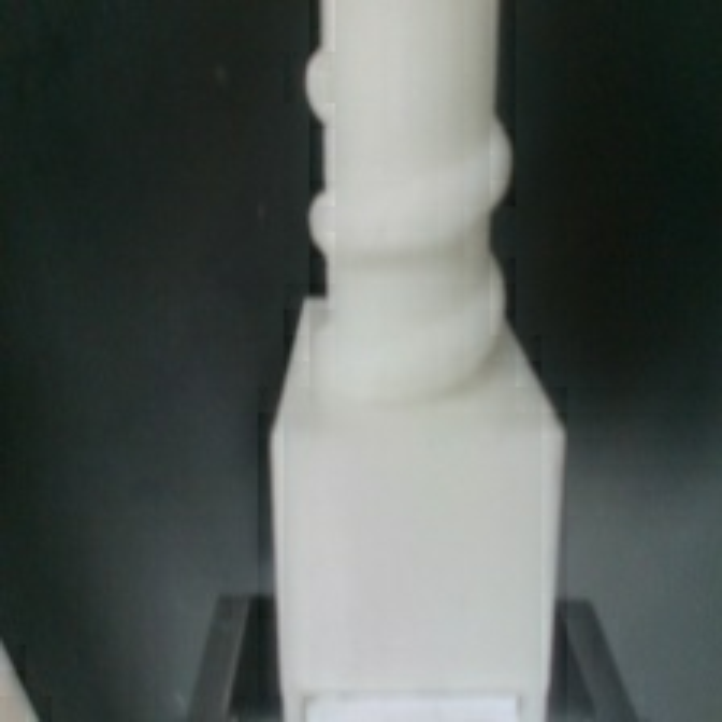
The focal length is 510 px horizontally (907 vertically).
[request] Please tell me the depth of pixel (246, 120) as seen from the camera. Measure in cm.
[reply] 7.5 cm
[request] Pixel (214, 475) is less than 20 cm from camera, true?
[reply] yes
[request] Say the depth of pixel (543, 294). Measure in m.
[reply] 0.081 m
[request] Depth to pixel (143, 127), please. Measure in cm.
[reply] 7.6 cm
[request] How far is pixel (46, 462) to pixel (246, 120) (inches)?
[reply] 1.9 in
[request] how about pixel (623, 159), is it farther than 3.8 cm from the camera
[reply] yes
